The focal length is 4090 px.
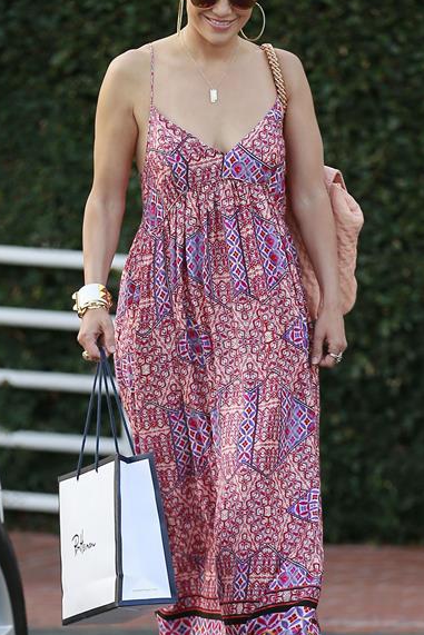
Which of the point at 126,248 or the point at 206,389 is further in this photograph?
the point at 126,248

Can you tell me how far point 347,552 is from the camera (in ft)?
59.7

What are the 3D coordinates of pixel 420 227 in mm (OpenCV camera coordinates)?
(911, -395, 17904)

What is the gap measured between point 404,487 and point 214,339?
8297 mm

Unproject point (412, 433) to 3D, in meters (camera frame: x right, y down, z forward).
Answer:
(0.89, 0.51, 18.10)

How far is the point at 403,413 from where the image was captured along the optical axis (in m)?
18.1

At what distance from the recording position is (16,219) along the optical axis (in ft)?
62.4

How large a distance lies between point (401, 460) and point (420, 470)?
0.11 meters

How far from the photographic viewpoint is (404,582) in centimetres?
1667

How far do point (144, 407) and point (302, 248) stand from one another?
2.08 ft

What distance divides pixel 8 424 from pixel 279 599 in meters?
9.08

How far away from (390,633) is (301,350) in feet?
15.2

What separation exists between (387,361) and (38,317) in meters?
1.57

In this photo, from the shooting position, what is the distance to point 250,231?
32.2ft

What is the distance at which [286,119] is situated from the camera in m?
10.1

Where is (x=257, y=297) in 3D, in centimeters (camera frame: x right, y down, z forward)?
(11, -5, 985)

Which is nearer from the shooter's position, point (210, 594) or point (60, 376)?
point (210, 594)

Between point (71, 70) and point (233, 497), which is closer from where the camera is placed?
point (233, 497)

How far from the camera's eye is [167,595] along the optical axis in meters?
9.02

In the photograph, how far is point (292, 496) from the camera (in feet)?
32.5

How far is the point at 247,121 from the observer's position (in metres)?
9.93
